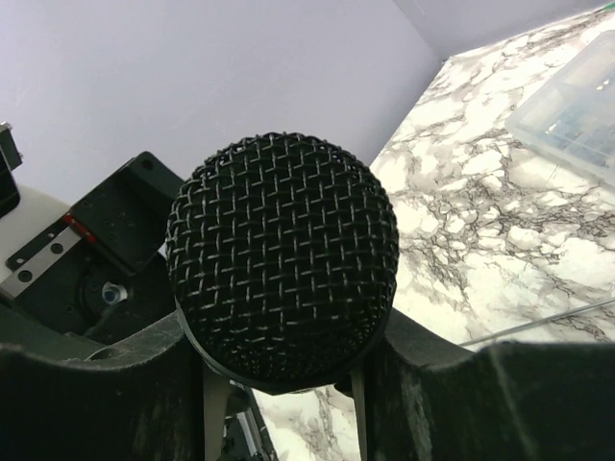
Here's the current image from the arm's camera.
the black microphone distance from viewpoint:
8.3 centimeters
